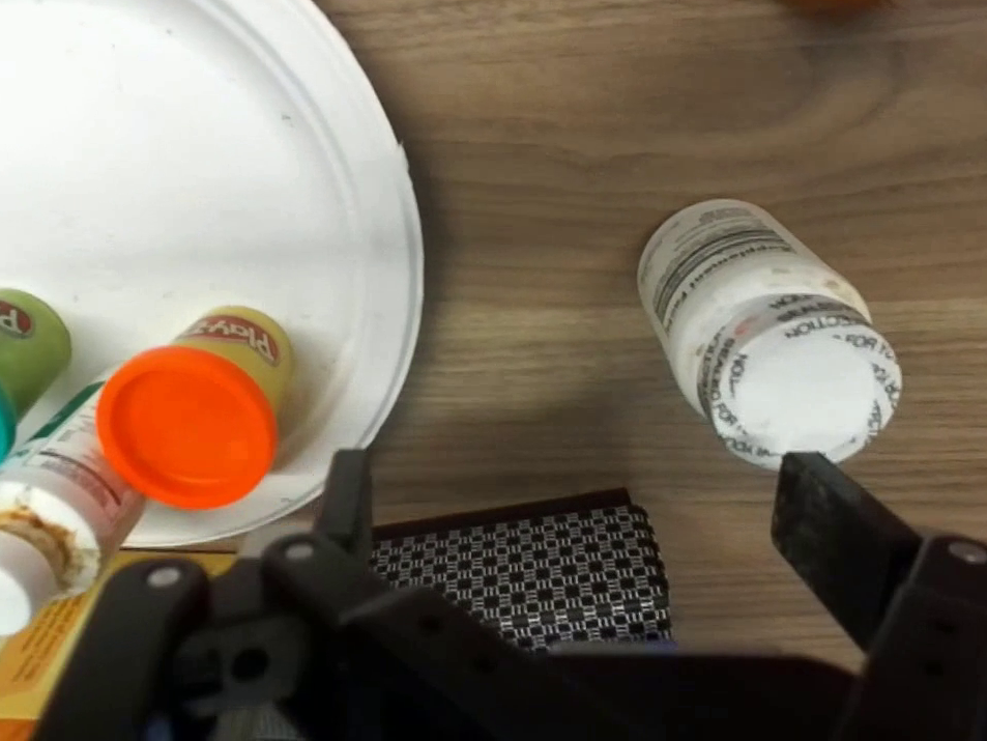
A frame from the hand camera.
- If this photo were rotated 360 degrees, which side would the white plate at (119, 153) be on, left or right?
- Left.
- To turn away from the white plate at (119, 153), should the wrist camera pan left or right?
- Right.
